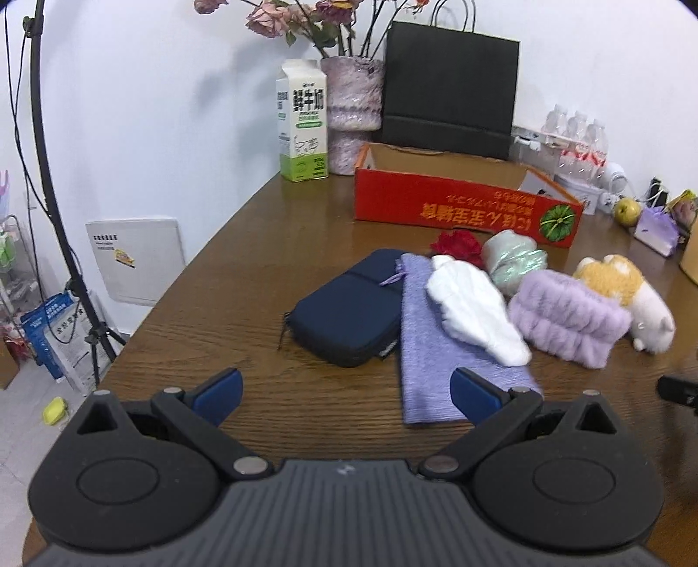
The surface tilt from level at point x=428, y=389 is 12 deg.
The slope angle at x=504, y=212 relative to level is 87 deg.
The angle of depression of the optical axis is 34 deg.
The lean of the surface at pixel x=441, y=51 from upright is 4 deg.
